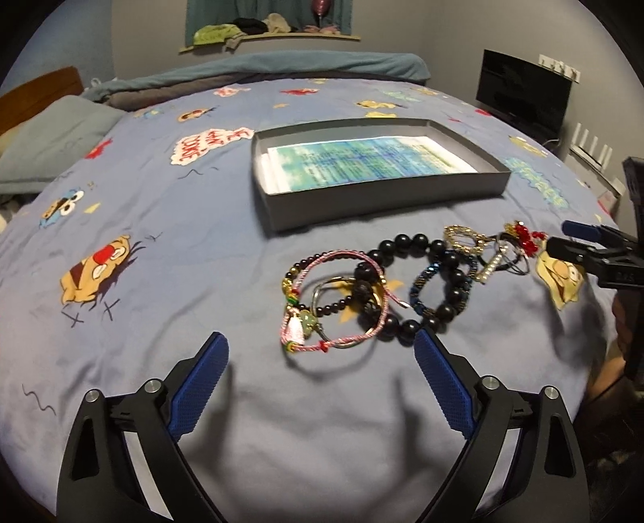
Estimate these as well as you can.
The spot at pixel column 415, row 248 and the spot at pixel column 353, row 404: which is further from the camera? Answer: The spot at pixel column 415, row 248
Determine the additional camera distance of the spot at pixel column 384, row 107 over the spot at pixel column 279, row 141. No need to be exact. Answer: 202 millimeters
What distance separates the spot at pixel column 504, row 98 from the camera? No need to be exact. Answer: 996 millimeters
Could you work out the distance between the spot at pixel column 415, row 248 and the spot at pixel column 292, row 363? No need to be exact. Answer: 124 millimeters
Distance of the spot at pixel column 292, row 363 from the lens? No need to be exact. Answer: 133 millimeters
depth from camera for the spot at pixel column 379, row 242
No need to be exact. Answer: 193 millimeters
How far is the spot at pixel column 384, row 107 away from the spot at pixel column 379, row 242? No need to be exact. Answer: 510 millimeters
